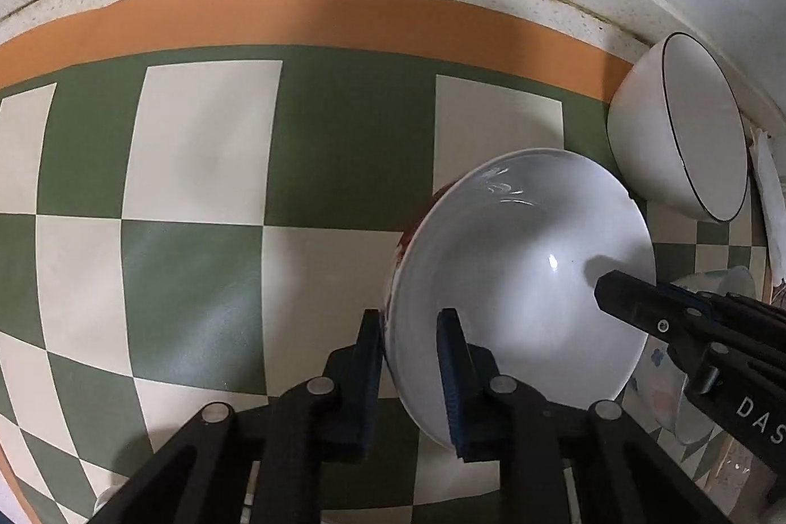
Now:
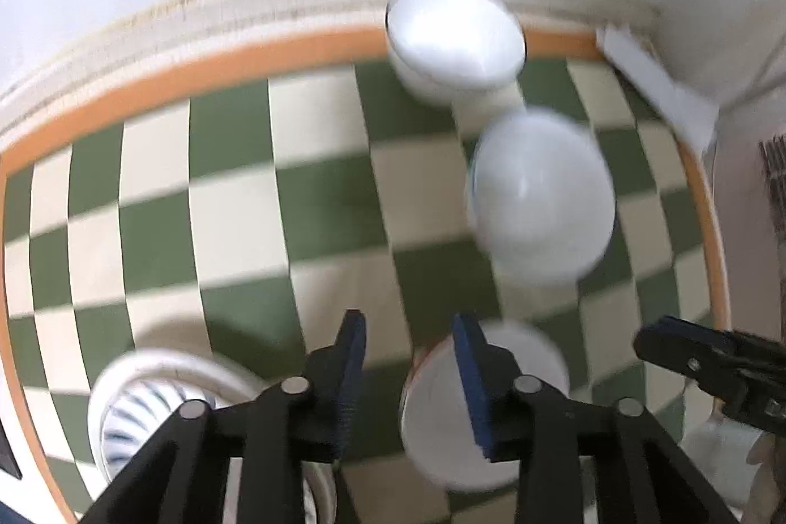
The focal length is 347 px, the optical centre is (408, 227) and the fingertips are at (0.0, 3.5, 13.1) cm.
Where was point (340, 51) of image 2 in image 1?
[544, 69]
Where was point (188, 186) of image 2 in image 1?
[264, 223]
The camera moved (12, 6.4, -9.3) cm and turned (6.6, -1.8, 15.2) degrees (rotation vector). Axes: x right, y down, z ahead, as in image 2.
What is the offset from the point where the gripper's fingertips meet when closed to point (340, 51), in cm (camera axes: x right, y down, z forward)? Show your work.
In image 1: (544, 69)
Lens distortion: too large to triangulate
Estimated depth ≈ 27.5 cm
Right of the camera ≈ -6.1 cm
Down from the camera ≈ -15.6 cm
Offset = (right, down, depth) - fingertips = (-6.1, -15.6, 27.5) - (0.0, 3.5, 13.1) = (-6.1, -19.1, 14.4) cm
Between the fingers? no
